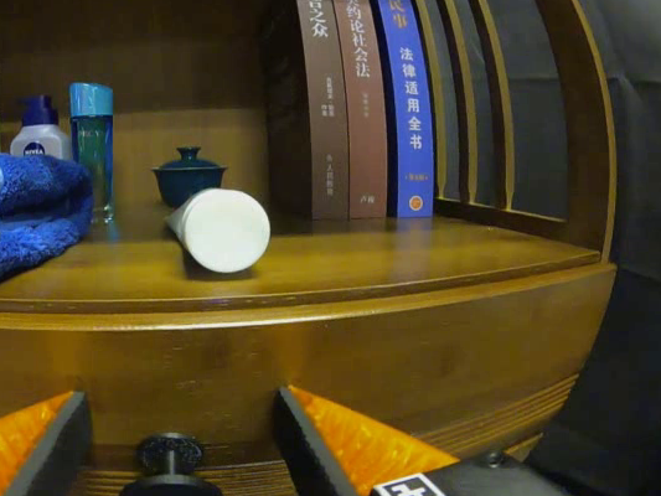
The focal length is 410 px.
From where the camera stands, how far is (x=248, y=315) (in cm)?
13.6

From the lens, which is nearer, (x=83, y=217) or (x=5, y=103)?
(x=83, y=217)

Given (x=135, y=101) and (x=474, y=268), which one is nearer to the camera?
(x=474, y=268)

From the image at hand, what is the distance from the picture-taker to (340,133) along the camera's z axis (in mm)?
339

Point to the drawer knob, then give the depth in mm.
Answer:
[169,485], 96 mm

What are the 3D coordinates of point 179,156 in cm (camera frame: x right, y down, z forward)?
(-17.5, -12.6, 44.8)

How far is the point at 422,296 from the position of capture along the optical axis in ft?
0.541

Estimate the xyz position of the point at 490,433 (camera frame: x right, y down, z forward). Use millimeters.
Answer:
(102, 115, 196)

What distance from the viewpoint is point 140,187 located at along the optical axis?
1.447ft

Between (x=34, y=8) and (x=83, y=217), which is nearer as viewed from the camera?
(x=83, y=217)

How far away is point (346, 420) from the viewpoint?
0.119 meters

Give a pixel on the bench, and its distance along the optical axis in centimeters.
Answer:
(371, 265), 19.5 centimeters

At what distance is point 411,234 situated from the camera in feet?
0.914

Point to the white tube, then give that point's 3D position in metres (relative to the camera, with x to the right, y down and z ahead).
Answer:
(221, 230), at (-0.044, -0.008, 0.162)

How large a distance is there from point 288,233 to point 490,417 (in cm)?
18.7

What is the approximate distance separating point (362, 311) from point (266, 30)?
0.423 metres

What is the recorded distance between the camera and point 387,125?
1.175 ft

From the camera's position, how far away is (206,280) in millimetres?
158

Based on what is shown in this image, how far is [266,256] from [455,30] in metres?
0.314

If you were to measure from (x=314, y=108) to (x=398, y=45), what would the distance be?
0.117 meters
